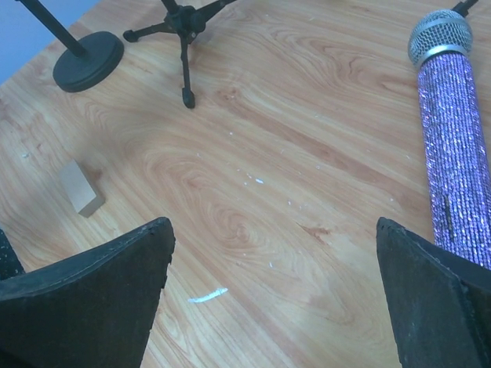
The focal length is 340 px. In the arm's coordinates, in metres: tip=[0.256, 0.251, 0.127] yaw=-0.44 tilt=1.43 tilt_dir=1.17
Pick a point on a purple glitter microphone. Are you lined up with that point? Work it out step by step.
Purple glitter microphone: pixel (467, 235)
Spot straight below the gripper: (322, 290)
Gap right in the picture ≈ 0.095 m
Gap up in the picture ≈ 0.016 m
Picture right, in the arm's axes = (cos(yaw), sin(yaw)) = (cos(-0.44), sin(-0.44)) = (0.905, -0.426)
Picture up, in the arm's axes = (-sin(yaw), cos(yaw)) = (0.426, 0.905)
Move = gap right · picture right + gap up · picture up = 0.095 · (0.905, -0.426) + 0.016 · (0.426, 0.905) = (0.093, -0.026) m
Target = tip + move = (0.256, 0.251) + (0.093, -0.026) = (0.349, 0.225) m
Length of the move = √(0.093² + (-0.026)²) = 0.097 m
Lined up (within 0.02 m)? 0.097 ≥ 0.02, so no
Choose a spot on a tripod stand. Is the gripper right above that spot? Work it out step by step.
Tripod stand: pixel (184, 21)
Spot straight below the gripper: (322, 290)
Gap right in the picture ≈ -0.138 m
Gap up in the picture ≈ 0.316 m
Picture right, in the arm's axes = (cos(yaw), sin(yaw)) = (cos(-0.44), sin(-0.44)) = (0.905, -0.426)
Picture up, in the arm's axes = (-sin(yaw), cos(yaw)) = (0.426, 0.905)
Move = gap right · picture right + gap up · picture up = -0.138 · (0.905, -0.426) + 0.316 · (0.426, 0.905) = (0.010, 0.345) m
Target = tip + move = (0.256, 0.251) + (0.010, 0.345) = (0.266, 0.596) m
Length of the move = √(0.010² + 0.345²) = 0.345 m
Lined up (within 0.02 m)? 0.345 ≥ 0.02, so no
